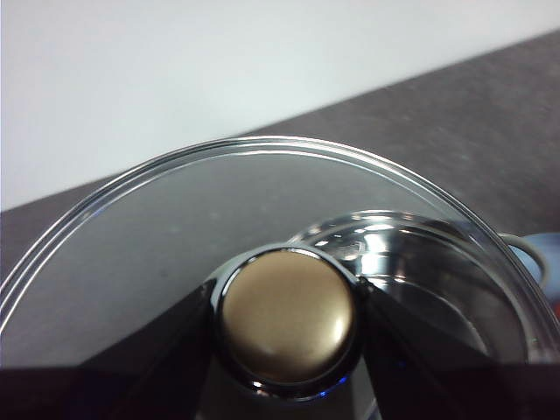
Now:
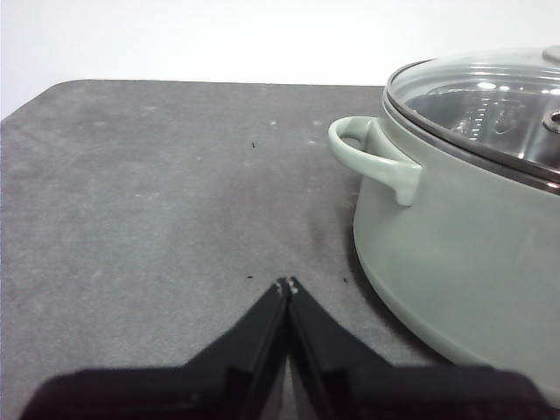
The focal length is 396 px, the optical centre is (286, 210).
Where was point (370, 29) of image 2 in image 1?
[235, 91]
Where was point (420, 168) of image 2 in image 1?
out of view
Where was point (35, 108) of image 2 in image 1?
out of view
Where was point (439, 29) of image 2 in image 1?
[298, 70]
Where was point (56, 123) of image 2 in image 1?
out of view
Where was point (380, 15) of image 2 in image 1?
[240, 77]
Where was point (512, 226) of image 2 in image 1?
out of view
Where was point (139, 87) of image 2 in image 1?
[38, 217]
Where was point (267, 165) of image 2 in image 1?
hidden
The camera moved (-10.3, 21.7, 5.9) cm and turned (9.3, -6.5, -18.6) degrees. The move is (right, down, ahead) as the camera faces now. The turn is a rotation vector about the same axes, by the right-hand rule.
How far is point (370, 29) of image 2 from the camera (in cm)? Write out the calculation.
Match in image 1: (235, 91)
Lens distortion: small
Corrected for the turn = (235, 91) rotated by (-9.3, 6.5, 18.6) degrees = (309, 155)
Parallax in y = 155 - 29 = 126 px
Pixels from centre = 155 - 210 = -55 px
Depth = (focal length * move down - pixels from centre * move ahead) / parallax = (396 * 21.7 - (-55) * 5.9) / 126 = (8593.2 - (-324.5)) / 126 = 8917.7 / 126 = 70.8 cm
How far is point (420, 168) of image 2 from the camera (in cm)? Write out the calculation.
Match in image 1: out of view, so can't triangulate
Depth ~ 20.4 cm
